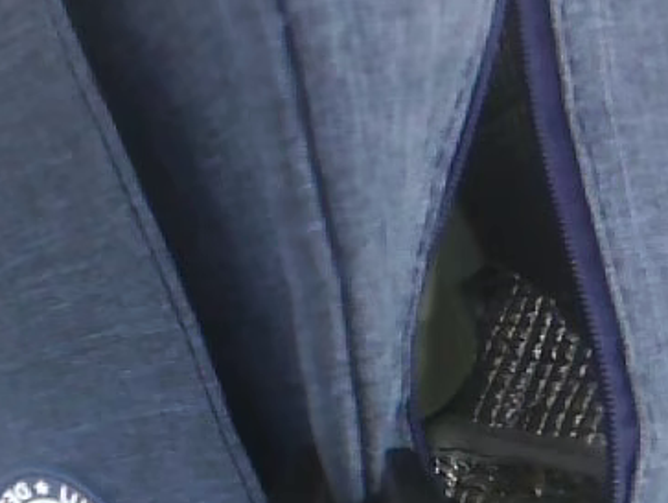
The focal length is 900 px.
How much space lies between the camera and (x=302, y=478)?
10.6 cm

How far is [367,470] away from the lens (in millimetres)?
105

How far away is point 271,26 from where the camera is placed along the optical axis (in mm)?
97

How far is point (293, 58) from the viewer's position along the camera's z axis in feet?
0.320

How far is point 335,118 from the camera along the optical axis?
3.92 inches
